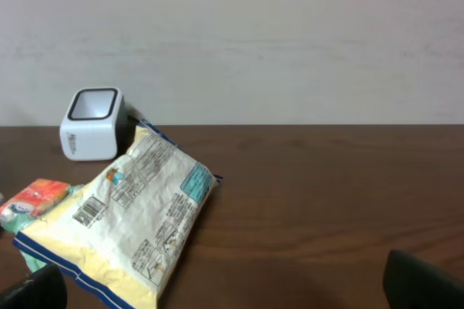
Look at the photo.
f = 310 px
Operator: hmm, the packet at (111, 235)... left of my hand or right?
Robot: Left
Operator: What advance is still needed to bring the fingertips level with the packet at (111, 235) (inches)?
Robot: Around 5.5 in
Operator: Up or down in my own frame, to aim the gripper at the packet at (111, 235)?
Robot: Down
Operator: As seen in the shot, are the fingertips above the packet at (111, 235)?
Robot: No
